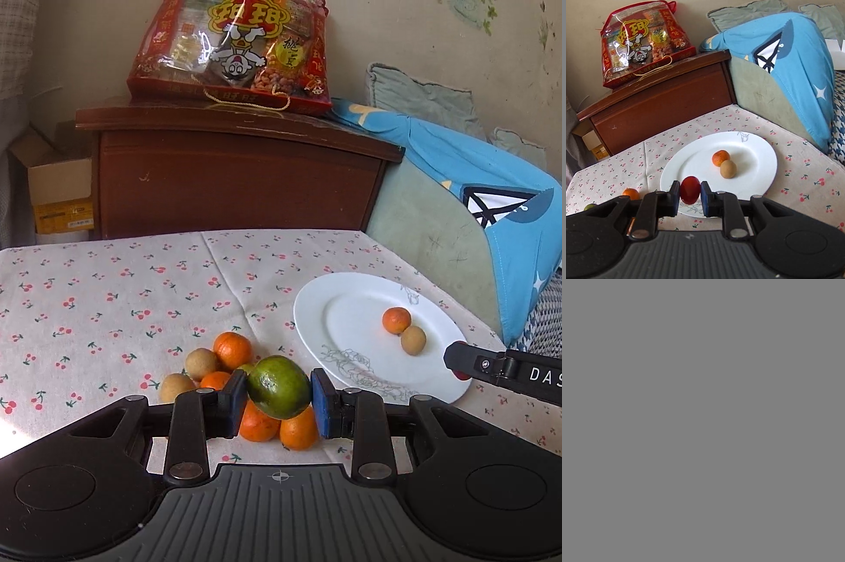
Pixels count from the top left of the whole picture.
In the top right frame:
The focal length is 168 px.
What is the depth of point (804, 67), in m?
0.177
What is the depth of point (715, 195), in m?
0.101
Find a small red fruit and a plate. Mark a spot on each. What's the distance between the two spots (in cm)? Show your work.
Small red fruit: pixel (690, 192), depth: about 13.5 cm
Plate: pixel (691, 160), depth: about 32.6 cm
Offset in the image plane: about 1.1 cm
Depth offset = 32.6 - 13.5 = 19.1 cm
Straight-line distance = sqrt(offset in the image plane^2 + depth offset^2) = sqrt(1.1^2 + 19.1^2) = 19.1 cm
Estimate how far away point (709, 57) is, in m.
0.411
